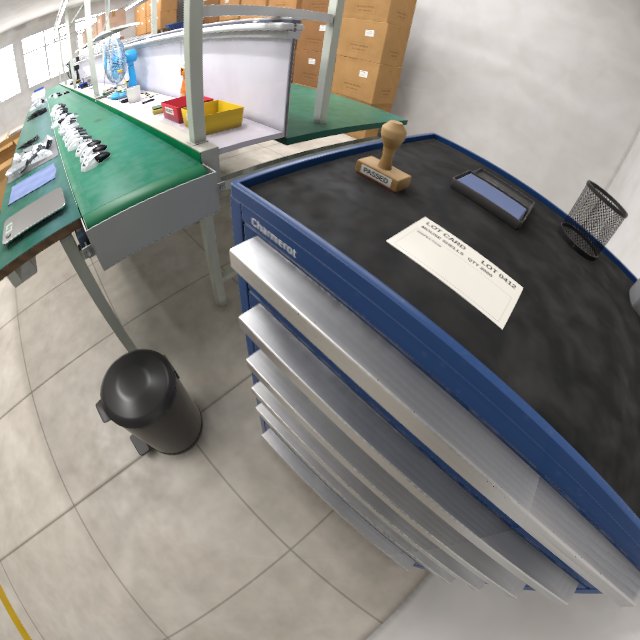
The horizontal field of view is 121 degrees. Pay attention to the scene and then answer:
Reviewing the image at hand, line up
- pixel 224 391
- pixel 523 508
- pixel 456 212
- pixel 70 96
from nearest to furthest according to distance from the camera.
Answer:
pixel 523 508, pixel 456 212, pixel 224 391, pixel 70 96

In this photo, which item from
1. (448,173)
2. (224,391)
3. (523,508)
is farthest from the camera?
(224,391)

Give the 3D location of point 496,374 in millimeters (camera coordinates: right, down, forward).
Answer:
(127, 39, 191)

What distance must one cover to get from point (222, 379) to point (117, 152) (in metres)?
0.971

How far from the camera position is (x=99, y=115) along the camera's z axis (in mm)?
1160

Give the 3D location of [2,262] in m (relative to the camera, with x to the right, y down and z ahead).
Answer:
(-0.797, -0.144, 0.452)

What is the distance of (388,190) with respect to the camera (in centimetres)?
32.2

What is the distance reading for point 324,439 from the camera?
1.289 feet

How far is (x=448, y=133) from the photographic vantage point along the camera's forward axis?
292.2 centimetres

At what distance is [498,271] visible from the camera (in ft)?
0.859

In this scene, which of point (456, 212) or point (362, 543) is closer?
point (456, 212)

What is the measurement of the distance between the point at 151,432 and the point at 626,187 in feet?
10.497

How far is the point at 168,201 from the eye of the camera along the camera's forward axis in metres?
0.676

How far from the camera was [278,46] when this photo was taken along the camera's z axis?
0.659 m

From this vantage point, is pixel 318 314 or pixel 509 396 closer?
pixel 509 396

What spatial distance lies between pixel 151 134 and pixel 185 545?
1509 mm

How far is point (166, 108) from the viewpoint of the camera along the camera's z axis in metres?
0.891

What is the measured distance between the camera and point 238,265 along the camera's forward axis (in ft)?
0.922

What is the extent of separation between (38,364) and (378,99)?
3550 mm

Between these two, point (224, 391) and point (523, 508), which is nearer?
point (523, 508)

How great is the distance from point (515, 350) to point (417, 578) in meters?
1.081

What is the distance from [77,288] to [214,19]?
4.916 metres

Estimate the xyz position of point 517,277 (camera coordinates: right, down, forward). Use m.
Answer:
(0.201, -0.043, 0.263)
